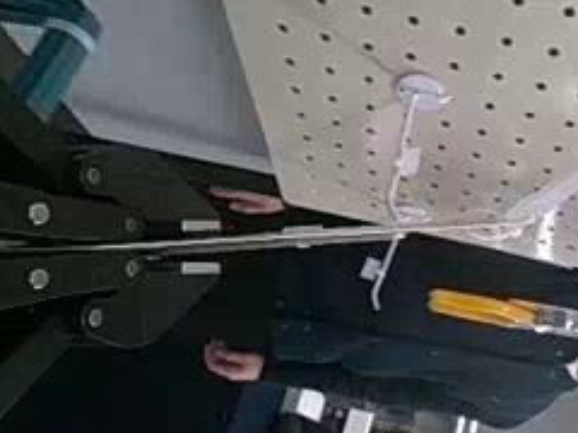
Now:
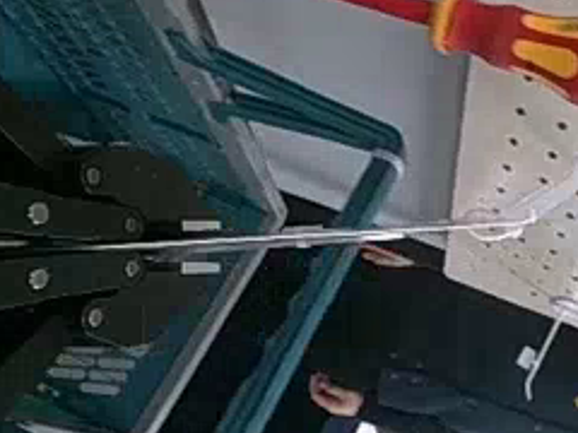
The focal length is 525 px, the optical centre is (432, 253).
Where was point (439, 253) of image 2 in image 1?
[271, 179]
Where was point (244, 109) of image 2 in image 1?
out of view
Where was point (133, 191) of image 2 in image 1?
on the gripper
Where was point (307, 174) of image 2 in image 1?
[117, 115]
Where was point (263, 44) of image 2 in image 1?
out of view
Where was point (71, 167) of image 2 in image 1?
on the gripper
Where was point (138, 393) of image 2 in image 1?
out of view
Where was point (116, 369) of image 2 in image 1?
out of view
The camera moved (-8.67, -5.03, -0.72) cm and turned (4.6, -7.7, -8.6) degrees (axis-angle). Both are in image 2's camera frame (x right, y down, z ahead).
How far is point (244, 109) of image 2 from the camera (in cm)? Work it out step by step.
Same point in image 1: out of view, so can't triangulate
Estimated depth ~ 28.5 cm
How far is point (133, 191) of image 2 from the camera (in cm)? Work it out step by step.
Same point in image 1: it moves with the camera, so can't triangulate
Estimated depth ~ 11.6 cm
